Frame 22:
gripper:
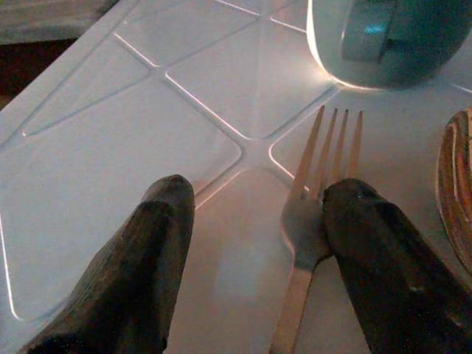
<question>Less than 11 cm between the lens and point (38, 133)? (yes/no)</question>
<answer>no</answer>
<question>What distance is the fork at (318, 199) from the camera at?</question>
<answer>around 10.7 cm</answer>
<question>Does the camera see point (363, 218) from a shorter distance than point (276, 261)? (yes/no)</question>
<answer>yes</answer>
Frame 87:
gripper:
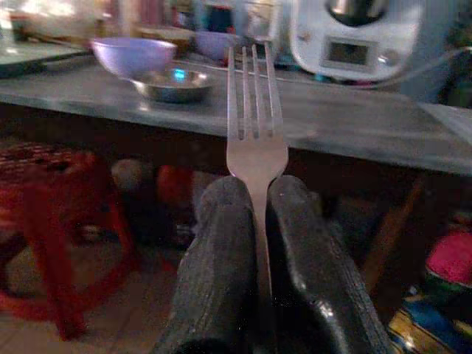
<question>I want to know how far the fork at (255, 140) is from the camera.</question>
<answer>around 11.6 cm</answer>
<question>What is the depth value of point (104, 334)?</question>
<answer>around 82.3 cm</answer>
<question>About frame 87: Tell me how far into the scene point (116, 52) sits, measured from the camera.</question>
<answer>around 48.3 cm</answer>
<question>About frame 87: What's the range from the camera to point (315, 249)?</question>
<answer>around 6.3 cm</answer>
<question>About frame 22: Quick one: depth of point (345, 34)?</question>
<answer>around 13.9 cm</answer>
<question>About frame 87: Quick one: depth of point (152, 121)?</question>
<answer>around 40.4 cm</answer>
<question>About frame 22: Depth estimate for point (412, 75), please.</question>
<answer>around 14.5 cm</answer>
